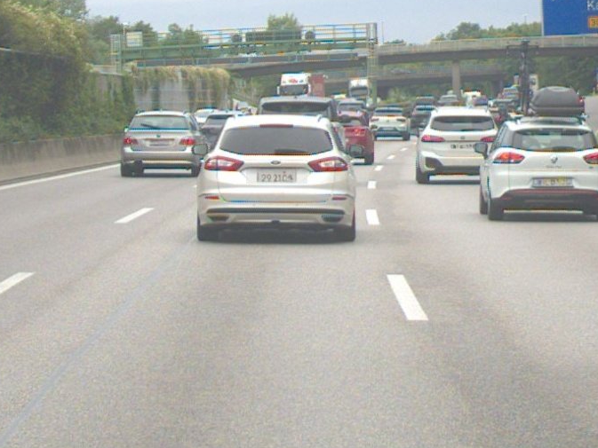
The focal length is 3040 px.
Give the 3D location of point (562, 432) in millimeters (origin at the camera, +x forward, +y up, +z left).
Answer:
(14296, -973, -1232)

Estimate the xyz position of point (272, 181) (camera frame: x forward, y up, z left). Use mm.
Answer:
(33168, 459, 293)

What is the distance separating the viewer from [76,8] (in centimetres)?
7893

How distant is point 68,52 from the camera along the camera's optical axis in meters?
76.9

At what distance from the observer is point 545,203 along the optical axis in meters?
41.1

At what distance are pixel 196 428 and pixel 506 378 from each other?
3.06 metres

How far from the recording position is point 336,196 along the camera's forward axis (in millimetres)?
33201

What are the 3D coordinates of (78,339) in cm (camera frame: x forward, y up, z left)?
(1953, -74, 142)

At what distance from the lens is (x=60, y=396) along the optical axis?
16.0 m

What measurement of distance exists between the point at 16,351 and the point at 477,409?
4.19 meters

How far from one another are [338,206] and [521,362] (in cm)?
1497

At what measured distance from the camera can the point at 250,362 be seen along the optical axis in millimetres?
18110

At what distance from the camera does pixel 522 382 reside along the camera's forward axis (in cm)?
1695

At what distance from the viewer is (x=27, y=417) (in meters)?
14.9

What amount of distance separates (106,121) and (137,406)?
211ft

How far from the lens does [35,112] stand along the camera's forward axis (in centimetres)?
6829
